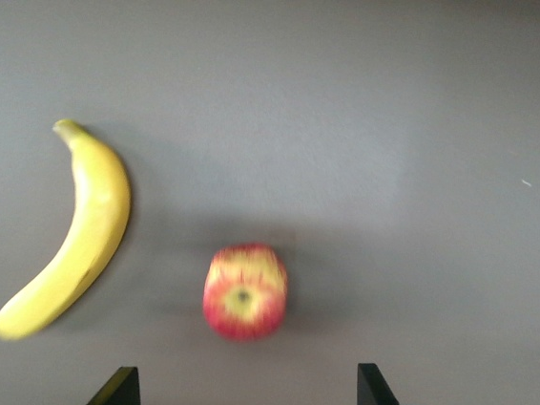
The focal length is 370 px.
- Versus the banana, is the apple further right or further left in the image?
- Right
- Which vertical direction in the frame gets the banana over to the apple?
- Down
